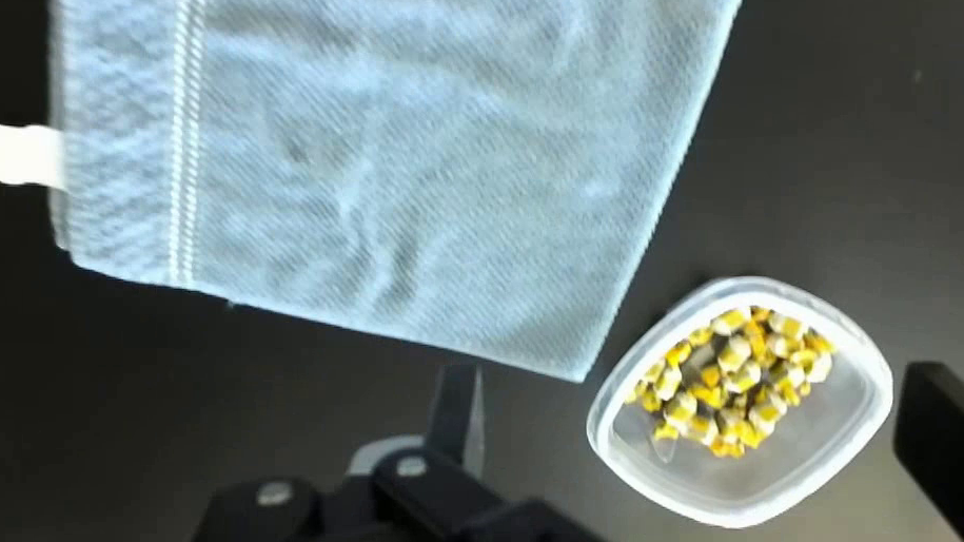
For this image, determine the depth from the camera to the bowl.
53.7 centimetres
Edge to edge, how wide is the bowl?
17.3 centimetres
